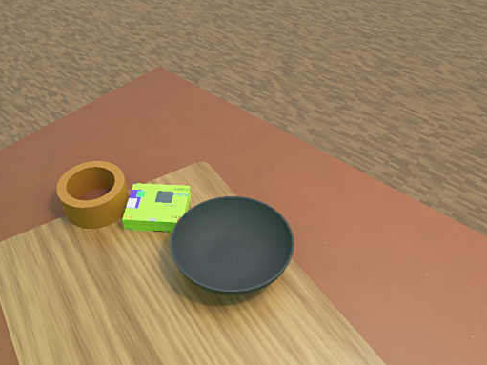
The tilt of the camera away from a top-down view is 47 degrees.
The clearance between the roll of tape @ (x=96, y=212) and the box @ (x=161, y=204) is 0.005m.
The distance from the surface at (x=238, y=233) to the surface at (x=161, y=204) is 0.128m.
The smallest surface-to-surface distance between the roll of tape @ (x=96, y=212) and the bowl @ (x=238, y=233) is 0.111m.
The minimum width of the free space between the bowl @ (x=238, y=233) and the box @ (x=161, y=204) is 0.013m.
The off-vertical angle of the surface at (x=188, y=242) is 46 degrees.
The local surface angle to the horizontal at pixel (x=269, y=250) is 32 degrees.
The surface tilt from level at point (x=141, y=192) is 0 degrees.
